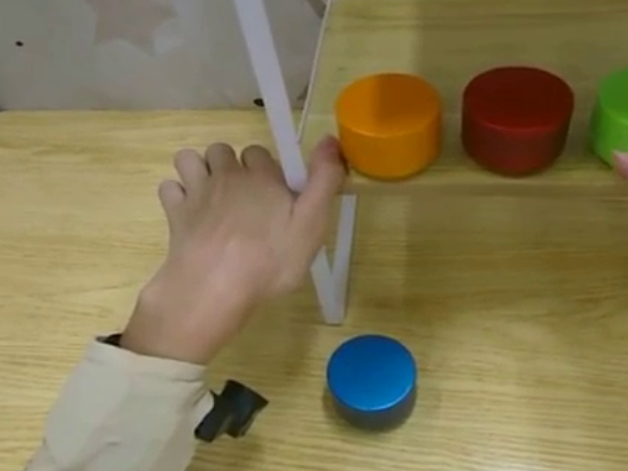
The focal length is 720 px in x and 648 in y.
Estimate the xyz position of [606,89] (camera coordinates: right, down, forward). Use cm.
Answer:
(14.2, -7.8, 33.9)

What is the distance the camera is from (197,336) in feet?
1.09

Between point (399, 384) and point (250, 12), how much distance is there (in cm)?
25.5

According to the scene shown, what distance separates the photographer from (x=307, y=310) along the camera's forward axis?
0.52 meters

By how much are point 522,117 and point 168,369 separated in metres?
0.21

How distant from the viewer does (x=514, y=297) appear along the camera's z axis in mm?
499

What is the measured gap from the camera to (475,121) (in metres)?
0.35

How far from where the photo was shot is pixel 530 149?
13.80 inches

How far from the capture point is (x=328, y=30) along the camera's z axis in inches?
18.44

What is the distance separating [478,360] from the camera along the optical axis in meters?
0.47

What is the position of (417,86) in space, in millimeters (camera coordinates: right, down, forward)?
(54, -86, 367)

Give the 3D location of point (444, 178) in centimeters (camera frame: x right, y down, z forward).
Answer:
(7.0, -3.4, 38.0)

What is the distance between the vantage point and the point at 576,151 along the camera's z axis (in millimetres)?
368

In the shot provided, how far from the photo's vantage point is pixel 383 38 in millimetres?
453
